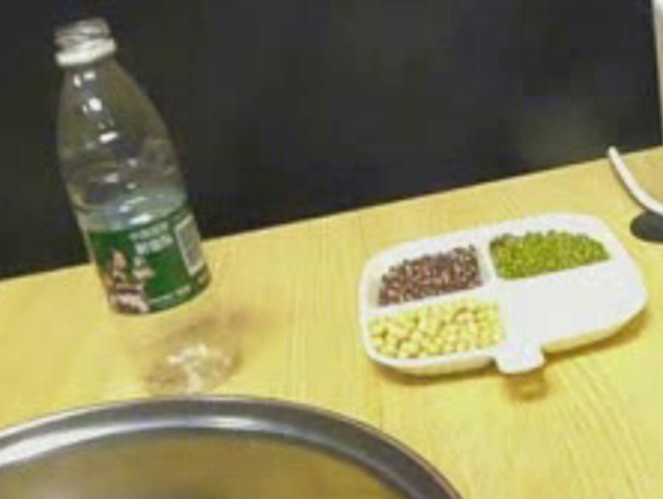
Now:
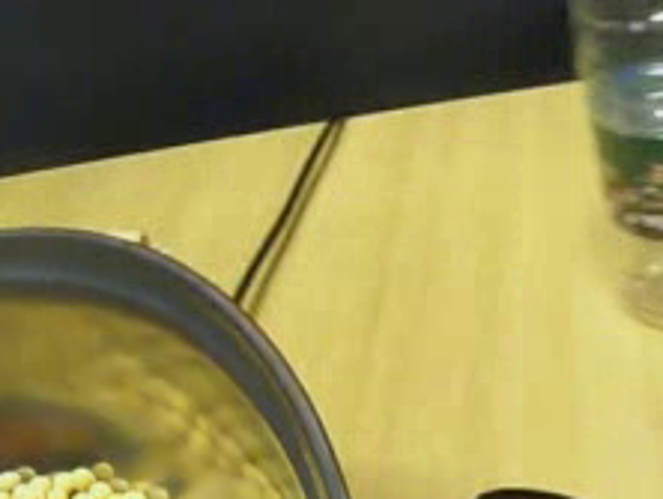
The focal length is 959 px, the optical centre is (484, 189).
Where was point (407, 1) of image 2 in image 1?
[42, 185]
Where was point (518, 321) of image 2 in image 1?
[58, 401]
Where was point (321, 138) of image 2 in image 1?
out of view
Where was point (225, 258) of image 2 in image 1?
out of view
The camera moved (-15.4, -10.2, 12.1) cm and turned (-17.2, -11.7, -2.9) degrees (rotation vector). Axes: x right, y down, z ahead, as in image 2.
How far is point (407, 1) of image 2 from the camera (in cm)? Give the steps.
Match in image 1: (42, 185)
Lens distortion: too large to triangulate
Depth ≈ 64.3 cm
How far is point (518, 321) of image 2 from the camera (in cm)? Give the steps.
Match in image 1: (58, 401)
Lens distortion: too large to triangulate
Depth ≈ 43.9 cm
